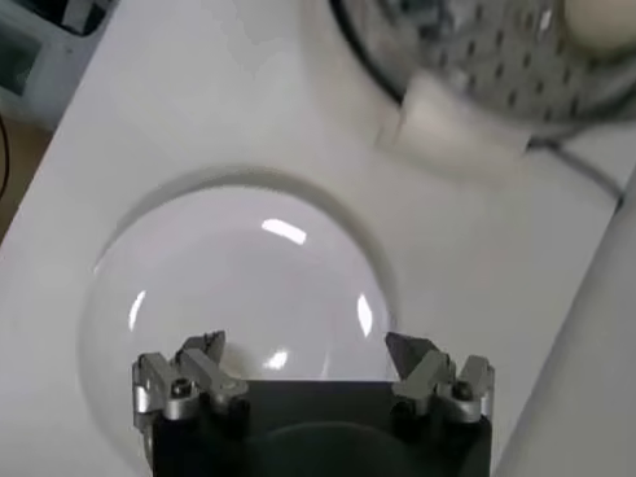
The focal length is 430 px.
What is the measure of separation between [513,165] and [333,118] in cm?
21.9

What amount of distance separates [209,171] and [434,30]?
0.797 feet

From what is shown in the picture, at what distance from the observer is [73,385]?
0.411 metres

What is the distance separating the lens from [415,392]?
15.2 centimetres

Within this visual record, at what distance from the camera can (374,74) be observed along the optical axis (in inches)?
11.86

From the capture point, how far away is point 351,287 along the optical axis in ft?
1.467

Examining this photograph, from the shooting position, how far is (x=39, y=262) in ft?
1.313

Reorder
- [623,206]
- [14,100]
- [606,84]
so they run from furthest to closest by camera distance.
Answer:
[14,100]
[623,206]
[606,84]

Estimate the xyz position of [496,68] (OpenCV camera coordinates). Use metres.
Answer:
(0.134, -0.128, 0.329)

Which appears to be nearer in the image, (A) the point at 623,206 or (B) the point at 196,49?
(B) the point at 196,49

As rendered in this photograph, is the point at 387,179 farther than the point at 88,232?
Yes

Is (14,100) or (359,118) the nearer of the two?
(359,118)

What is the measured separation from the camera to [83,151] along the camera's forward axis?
40.5 centimetres

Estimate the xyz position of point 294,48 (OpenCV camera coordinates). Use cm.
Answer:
(-2.5, -19.8, 44.3)

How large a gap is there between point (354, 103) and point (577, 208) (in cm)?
29.0

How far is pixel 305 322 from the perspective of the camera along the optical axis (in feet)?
1.476

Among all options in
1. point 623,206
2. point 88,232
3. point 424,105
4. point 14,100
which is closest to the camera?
point 424,105

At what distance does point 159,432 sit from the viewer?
13.3 centimetres

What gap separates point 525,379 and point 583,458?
3.54 inches

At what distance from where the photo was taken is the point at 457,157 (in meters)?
0.280

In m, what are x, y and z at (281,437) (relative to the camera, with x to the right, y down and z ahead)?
(-0.012, 0.063, 0.132)

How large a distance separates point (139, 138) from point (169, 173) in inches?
1.79

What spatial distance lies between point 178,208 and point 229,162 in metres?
0.073
